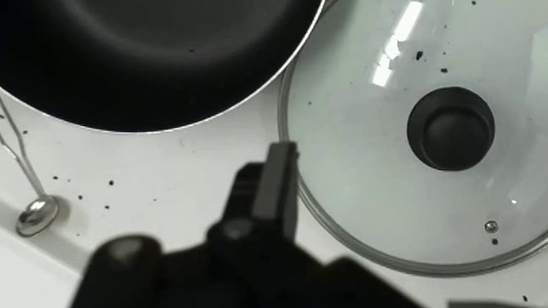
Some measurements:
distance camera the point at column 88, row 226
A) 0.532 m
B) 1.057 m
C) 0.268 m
A
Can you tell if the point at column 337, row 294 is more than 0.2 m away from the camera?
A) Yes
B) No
B
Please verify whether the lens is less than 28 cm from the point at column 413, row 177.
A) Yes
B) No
B
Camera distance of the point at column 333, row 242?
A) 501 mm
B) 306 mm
A
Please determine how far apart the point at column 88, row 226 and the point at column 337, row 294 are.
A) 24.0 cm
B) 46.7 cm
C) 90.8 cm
B
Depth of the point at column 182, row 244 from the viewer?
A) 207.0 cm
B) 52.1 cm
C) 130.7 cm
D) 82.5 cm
B
